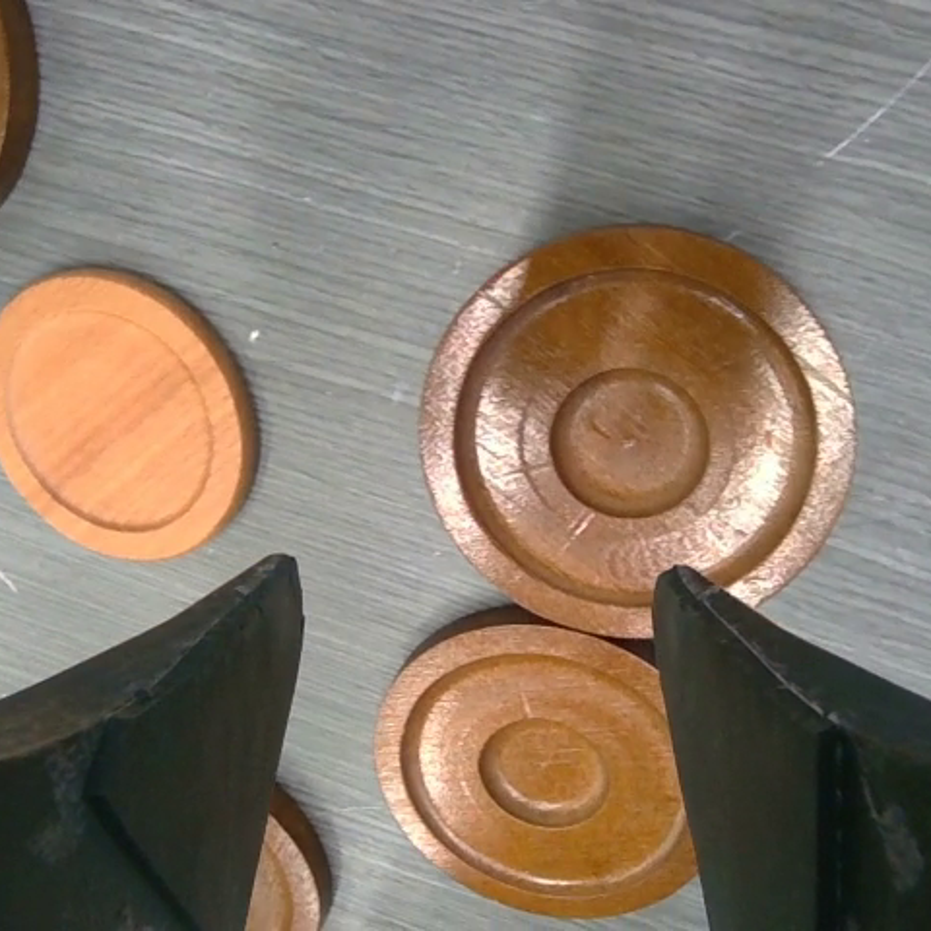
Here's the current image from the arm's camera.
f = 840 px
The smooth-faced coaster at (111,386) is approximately 88 millimeters in width.
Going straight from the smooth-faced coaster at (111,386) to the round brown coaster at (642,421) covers 154 millimeters.
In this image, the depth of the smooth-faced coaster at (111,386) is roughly 245 millimeters.
